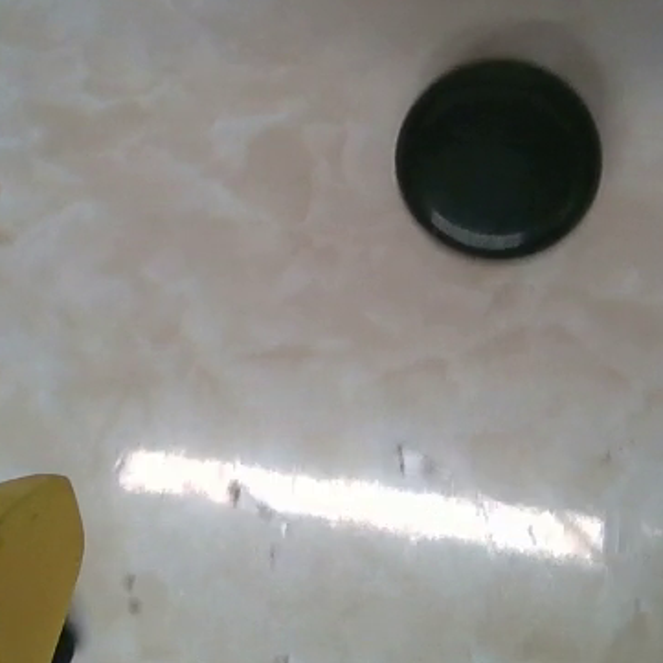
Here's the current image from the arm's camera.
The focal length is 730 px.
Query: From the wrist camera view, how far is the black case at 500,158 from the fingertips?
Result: Around 96 mm to the black case at 500,158.
